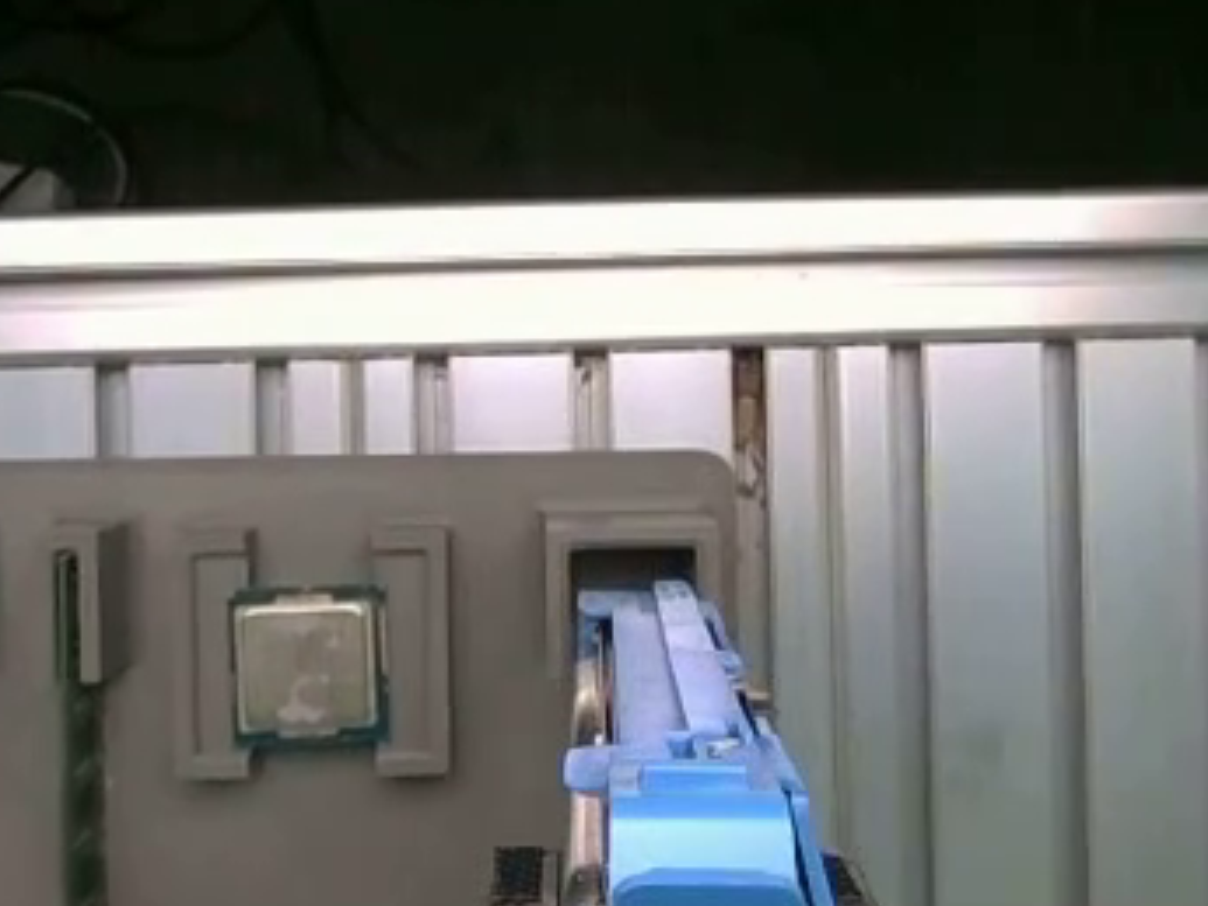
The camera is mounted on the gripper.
Suppose someone rolled the processor chip at x=299, y=666 directly at the disk. Would it head toward the right or left of the photo?

right

Once the picture is given a quarter turn to the right, is the disk positioned lower or higher than the processor chip at x=299, y=666?

lower

If you set aside whichever of the processor chip at x=299, y=666 and the disk is farther from the camera, is the disk what remains?

yes

For a time-of-flight sensor at the lens, would the processor chip at x=299, y=666 or the disk return its echo earlier? Answer the processor chip at x=299, y=666 or the disk.

the disk

